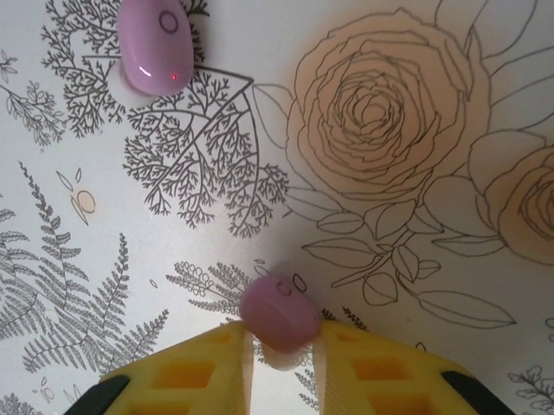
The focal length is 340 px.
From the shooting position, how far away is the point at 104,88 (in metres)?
0.09

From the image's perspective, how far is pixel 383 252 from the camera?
0.263 ft

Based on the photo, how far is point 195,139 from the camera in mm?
87

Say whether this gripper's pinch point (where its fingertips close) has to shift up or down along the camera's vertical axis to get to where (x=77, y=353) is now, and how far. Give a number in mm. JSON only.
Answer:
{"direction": "down", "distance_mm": 23}

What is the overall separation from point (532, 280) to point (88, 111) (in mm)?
119

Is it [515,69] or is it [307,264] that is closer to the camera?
[515,69]

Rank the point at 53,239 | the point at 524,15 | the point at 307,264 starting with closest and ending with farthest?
1. the point at 524,15
2. the point at 307,264
3. the point at 53,239

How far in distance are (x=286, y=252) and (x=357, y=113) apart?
39 millimetres

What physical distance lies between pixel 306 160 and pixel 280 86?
0.02 m

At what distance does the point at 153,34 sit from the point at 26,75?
0.189 ft

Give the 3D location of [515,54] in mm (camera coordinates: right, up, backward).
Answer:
(43, 28, -61)

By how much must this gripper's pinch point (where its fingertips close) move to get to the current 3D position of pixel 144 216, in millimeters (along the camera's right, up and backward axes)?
(-41, 33, -7)

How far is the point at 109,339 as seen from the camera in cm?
12.4

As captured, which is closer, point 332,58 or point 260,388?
point 332,58

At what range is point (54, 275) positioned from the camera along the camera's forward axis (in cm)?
12.3

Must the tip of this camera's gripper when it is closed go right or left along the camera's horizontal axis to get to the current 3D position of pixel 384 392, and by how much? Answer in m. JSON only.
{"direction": "right", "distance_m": 0.017}

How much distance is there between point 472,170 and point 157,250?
3.41 inches

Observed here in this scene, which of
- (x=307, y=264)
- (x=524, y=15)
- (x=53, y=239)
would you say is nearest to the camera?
(x=524, y=15)

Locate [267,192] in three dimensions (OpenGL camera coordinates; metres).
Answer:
(-0.003, 0.004, -0.085)

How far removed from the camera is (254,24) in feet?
0.24

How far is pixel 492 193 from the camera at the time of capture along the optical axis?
0.07 m

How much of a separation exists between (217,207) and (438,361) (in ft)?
0.20

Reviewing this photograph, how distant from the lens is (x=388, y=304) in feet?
0.28

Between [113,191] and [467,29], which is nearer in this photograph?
[467,29]

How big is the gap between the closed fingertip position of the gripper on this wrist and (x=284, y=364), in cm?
1.3

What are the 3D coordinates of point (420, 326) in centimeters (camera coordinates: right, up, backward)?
(3.5, -2.9, -8.3)

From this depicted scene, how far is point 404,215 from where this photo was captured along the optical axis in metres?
0.08
